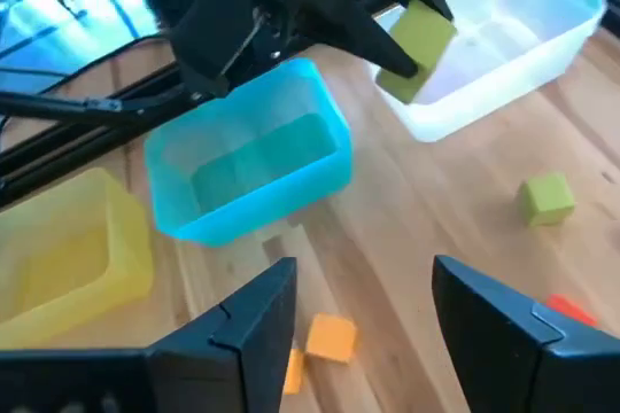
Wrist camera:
Forward distance along the gripper's pointing direction, fingertips to the yellow-green block seen at <421, 32>? No need to be exact.
13 centimetres
What is the fingertip distance to the yellow tray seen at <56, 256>? No need to be exact.
45 centimetres
Is it a move to the right to line the TCP up with the yellow-green block seen at <421, 32>?
yes
